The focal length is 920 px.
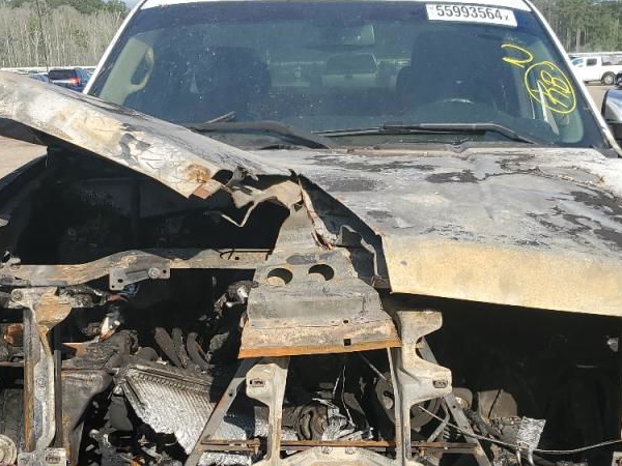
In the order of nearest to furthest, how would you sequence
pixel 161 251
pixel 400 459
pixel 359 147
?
pixel 400 459
pixel 161 251
pixel 359 147

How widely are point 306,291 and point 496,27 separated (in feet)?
7.03

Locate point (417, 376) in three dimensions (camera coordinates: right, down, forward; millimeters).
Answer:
(259, 349, 2213)

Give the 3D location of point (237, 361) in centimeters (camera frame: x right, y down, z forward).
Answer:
(-21, 38, 266)

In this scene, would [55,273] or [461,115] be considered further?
[461,115]

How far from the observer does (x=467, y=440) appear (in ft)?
7.75

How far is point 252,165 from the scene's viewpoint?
92.6 inches

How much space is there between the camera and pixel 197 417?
2.62 metres

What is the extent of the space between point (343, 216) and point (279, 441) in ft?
2.05

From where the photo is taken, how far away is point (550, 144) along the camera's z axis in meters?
3.39

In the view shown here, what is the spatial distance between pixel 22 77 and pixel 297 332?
0.89 m

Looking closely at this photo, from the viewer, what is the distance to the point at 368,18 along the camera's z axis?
12.7 feet

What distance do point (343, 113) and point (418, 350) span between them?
1351 mm

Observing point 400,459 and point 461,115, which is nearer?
point 400,459

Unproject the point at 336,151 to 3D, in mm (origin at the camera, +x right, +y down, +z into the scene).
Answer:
(86, -270, 3140)

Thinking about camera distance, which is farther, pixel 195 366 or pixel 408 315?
pixel 195 366

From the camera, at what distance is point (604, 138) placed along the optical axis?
3.51 m

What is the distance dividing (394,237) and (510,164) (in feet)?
2.99

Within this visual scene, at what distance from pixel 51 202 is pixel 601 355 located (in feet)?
6.33

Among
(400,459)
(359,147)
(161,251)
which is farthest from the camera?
(359,147)

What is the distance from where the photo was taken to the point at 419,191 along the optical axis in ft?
8.37

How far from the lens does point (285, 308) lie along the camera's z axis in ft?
7.06

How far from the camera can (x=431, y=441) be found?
239cm
